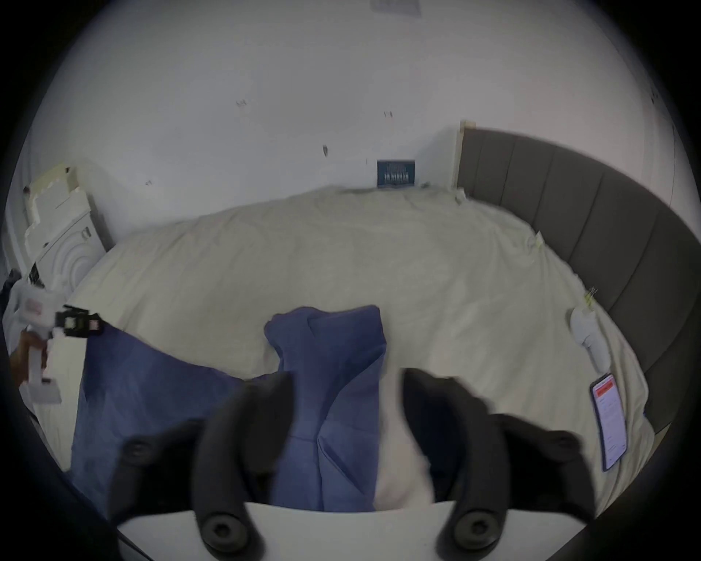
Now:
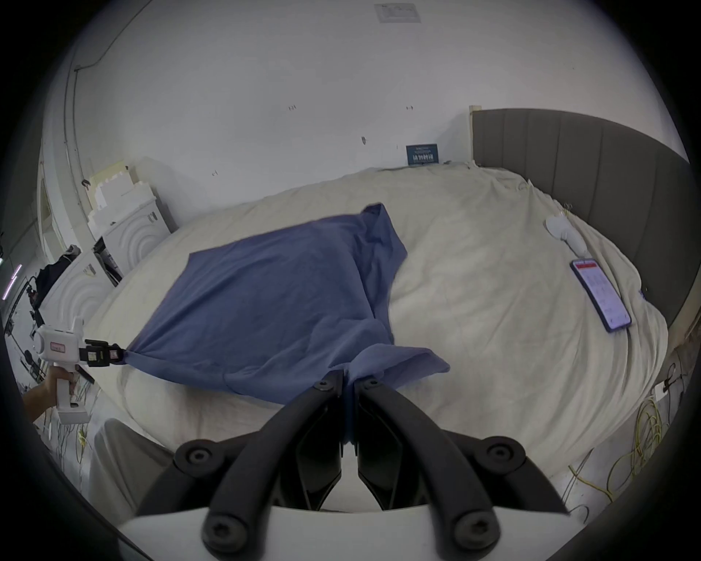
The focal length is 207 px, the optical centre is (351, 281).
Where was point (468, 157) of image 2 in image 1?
[450, 181]
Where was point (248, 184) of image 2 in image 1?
[184, 198]
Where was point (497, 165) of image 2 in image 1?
[493, 200]
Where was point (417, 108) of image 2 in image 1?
[398, 115]
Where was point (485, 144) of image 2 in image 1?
[478, 170]
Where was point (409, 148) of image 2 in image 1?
[380, 164]
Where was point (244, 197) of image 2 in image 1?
[179, 213]
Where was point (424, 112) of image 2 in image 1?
[405, 121]
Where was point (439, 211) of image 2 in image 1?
[436, 304]
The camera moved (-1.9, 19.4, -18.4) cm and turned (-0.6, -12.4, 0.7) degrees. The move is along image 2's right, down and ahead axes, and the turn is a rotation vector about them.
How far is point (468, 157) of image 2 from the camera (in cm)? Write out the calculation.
Same point in image 1: (450, 181)
Lens distortion: too large to triangulate
Estimated depth ≈ 92.7 cm
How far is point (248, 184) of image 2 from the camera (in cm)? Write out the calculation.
Same point in image 1: (184, 198)
Lens distortion: too large to triangulate
Estimated depth ≈ 112.8 cm
